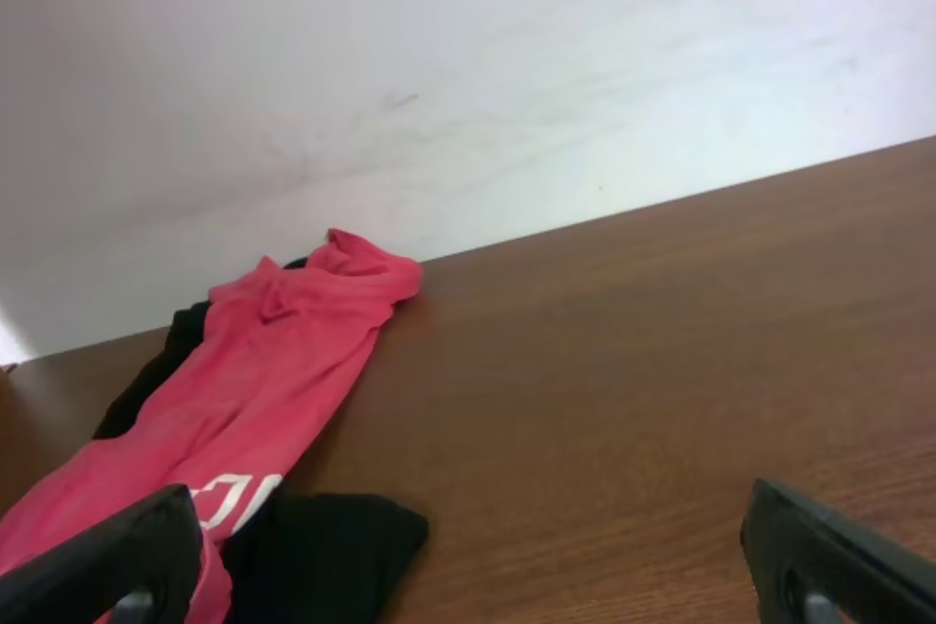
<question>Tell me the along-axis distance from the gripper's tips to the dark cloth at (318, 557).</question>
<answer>It's 0.133 meters.</answer>
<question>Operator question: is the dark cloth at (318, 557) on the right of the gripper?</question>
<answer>No</answer>
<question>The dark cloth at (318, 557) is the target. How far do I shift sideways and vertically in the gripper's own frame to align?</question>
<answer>Move 0.080 meters left and 0.168 meters down.</answer>
